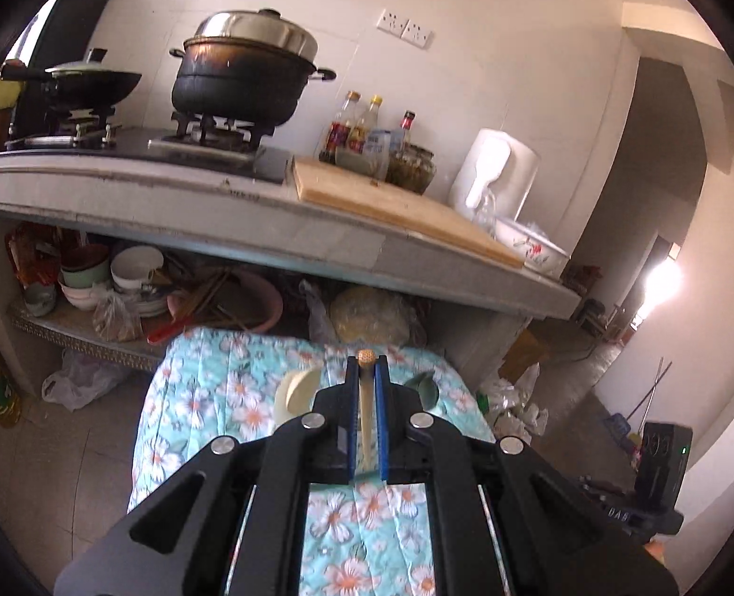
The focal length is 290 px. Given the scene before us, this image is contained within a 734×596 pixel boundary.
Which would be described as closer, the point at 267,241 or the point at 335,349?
the point at 267,241

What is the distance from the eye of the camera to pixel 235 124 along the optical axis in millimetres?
497

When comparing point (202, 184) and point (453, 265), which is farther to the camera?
point (453, 265)

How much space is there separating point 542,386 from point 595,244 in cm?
341.5

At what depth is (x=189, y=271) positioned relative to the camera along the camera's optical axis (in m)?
0.634

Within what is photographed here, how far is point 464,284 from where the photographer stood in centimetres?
47.7

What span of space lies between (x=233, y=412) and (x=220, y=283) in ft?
1.238

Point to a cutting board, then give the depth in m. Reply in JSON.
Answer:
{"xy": [388, 206], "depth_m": 0.412}

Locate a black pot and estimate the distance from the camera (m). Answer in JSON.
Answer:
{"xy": [244, 74], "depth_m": 0.339}

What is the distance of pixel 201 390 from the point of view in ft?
1.198

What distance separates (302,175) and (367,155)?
1.297 ft

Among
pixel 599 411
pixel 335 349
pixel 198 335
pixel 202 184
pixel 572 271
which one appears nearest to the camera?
pixel 202 184

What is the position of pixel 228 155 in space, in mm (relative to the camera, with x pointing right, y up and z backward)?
(-232, 237, -405)

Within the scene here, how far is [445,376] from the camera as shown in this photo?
620 mm

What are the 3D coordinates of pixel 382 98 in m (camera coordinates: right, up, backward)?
(0.044, 0.579, -0.700)

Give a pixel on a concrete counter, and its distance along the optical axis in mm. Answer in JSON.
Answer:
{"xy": [271, 216], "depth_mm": 335}

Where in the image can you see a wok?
[82, 86]

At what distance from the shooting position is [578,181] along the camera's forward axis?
3.576 ft

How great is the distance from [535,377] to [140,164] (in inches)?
70.83

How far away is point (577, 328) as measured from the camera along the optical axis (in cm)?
334.0

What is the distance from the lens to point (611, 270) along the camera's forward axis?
3308mm

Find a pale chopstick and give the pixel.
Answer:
(367, 409)
